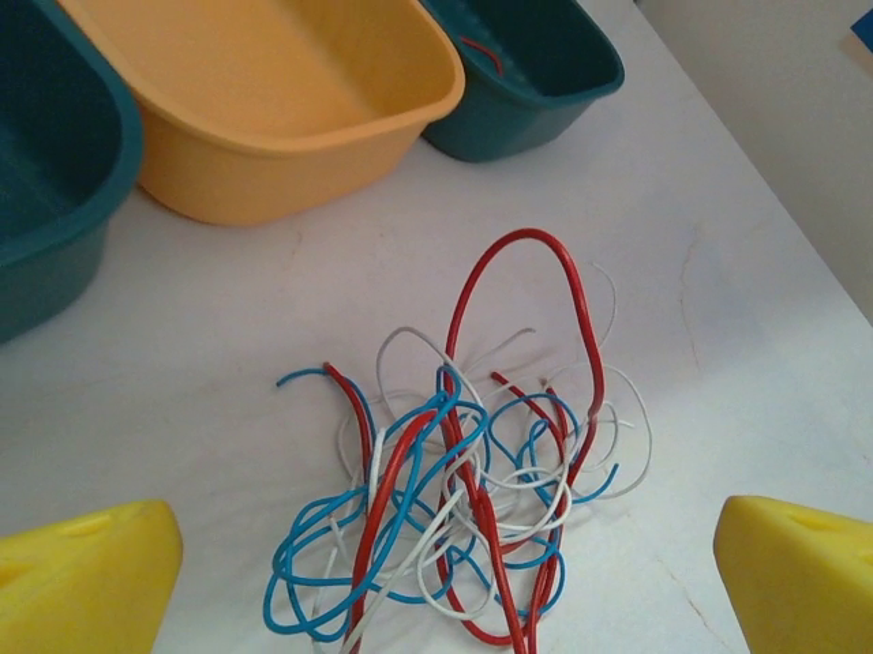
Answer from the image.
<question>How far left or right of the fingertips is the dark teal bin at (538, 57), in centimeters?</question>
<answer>right by 7.1 centimeters</answer>
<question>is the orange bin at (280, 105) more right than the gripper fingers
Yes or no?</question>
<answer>no</answer>
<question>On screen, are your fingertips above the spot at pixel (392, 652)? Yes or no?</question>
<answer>yes</answer>
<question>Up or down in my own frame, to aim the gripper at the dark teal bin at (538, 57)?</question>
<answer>up</answer>
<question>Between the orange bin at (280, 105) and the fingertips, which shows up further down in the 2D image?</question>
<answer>the fingertips</answer>
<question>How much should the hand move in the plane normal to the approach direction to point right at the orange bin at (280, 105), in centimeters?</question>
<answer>left by 8.5 centimeters and up by 5.5 centimeters</answer>
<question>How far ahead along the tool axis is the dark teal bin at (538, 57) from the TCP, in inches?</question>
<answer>14.9 inches</answer>
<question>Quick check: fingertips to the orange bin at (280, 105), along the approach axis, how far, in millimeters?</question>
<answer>229 millimeters</answer>
